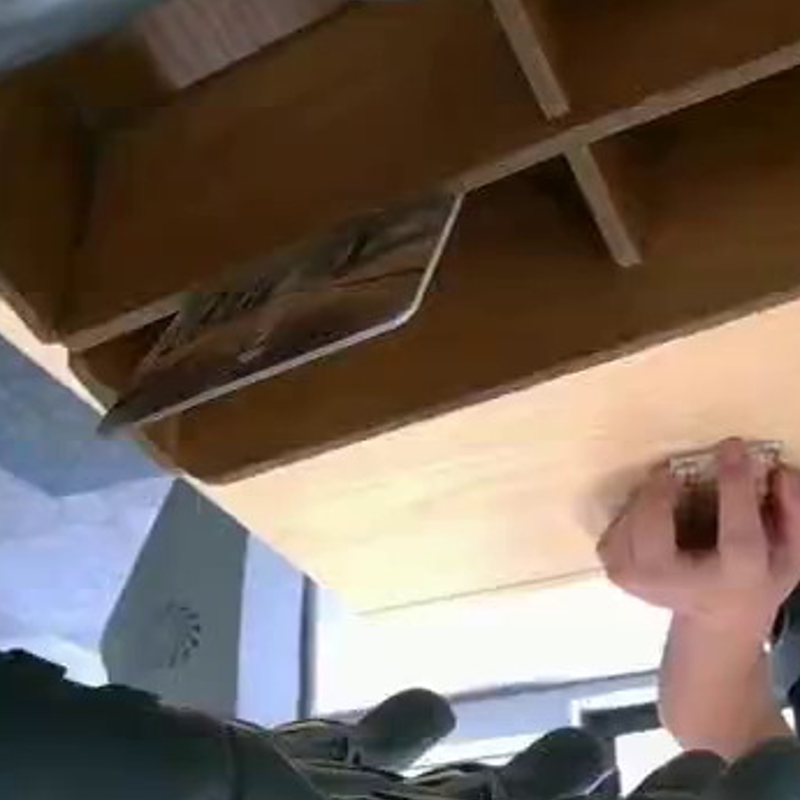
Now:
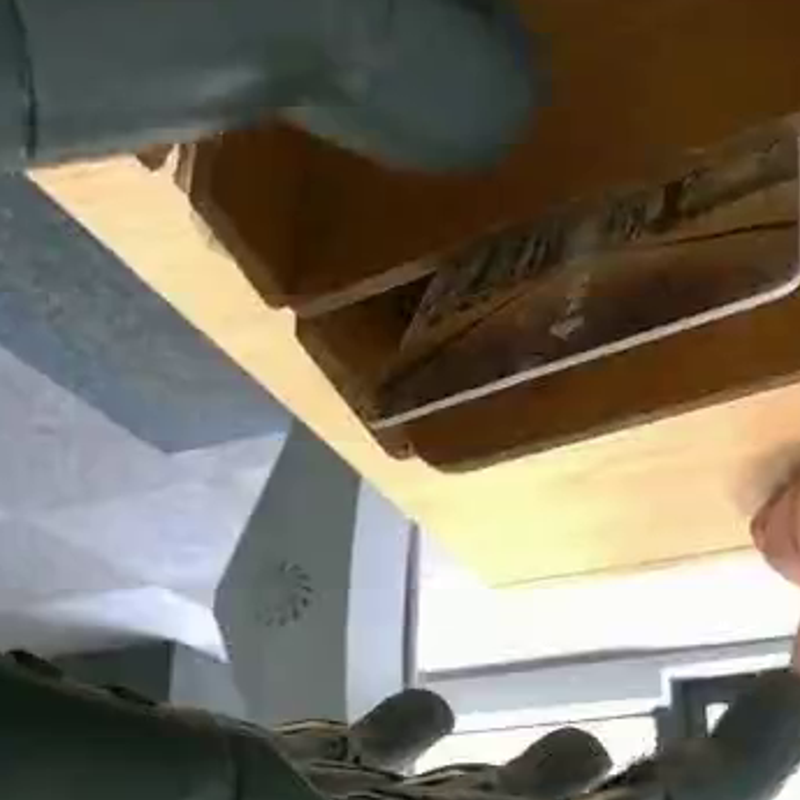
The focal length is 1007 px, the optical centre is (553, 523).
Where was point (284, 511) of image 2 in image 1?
[170, 552]
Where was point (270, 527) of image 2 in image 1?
[157, 568]
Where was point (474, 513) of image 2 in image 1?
[330, 542]
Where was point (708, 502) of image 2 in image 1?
[557, 526]
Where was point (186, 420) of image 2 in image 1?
[72, 464]
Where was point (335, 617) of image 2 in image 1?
[225, 657]
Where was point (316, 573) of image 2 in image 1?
[205, 613]
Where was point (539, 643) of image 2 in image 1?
[446, 680]
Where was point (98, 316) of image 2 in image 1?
out of view
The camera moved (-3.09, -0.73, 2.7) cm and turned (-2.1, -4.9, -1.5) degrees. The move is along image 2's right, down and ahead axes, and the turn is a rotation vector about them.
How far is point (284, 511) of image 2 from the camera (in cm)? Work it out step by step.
In image 1: (170, 552)
Lens distortion: small
With the camera's turn undone = (170, 552) rotated by (2.1, 4.9, 1.5) degrees = (266, 506)
Disparity in x = 266 - 284 = -18 px
Pixels from centre = 266 - 553 = -287 px
Depth = (focal length * move right - pixels from centre * move ahead) / disparity = (1007 * (-3.09) - (-287) * 2.7) / (-18) = (-3111.63 - (-774.9)) / (-18) = -2336.73 / (-18) = 129.8 cm
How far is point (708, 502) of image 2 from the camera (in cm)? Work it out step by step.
In image 1: (557, 526)
Lens distortion: small
With the camera's turn undone = (557, 526) rotated by (2.1, 4.9, 1.5) degrees = (644, 490)
Disparity in x = 644 - 708 = -64 px
Pixels from centre = 644 - 553 = 91 px
Depth = (focal length * move right - pixels from centre * move ahead) / disparity = (1007 * (-3.09) - 91 * 2.7) / (-64) = (-3111.63 - 245.7) / (-64) = -3357.33 / (-64) = 52.5 cm
